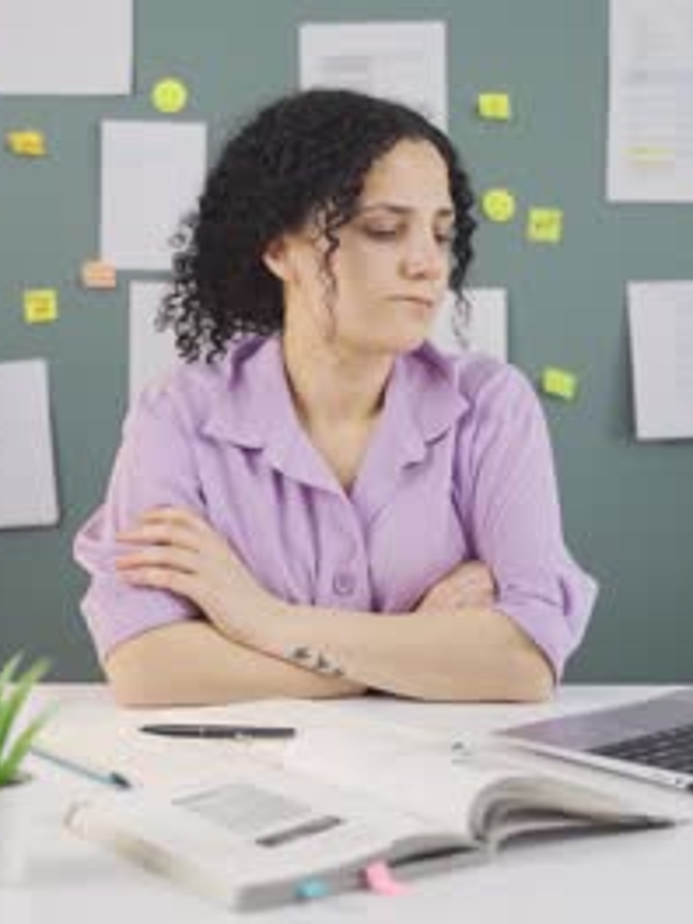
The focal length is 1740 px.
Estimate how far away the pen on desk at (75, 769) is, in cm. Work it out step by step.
Endpoints: (30, 750), (131, 786)
Physical size ≈ 8.3 cm
Size in the image = √((131 - 30)² + (786 - 750)²) = 107 px
Depth = focal length · physical size / size in the image = 1740 · 8.3 / 107 = 135.0 cm
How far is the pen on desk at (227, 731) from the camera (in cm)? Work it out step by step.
Endpoints: (140, 731), (296, 731)
Physical size ≈ 13.3 cm
Size in the image = 296 - 140 = 156 px
Depth = focal length · physical size / size in the image = 1740 · 13.3 / 156 = 148.3 cm
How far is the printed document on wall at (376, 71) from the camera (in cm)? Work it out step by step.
Endpoints: (298, 74), (447, 74)
Physical size ≈ 26.3 cm
Size in the image = 447 - 298 = 149 px
Depth = focal length · physical size / size in the image = 1740 · 26.3 / 149 = 307.1 cm
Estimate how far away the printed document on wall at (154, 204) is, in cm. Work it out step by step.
Endpoints: (153, 120), (153, 271)
Physical size ≈ 26.3 cm
Size in the image = 271 - 120 = 151 px
Depth = focal length · physical size / size in the image = 1740 · 26.3 / 151 = 303.1 cm
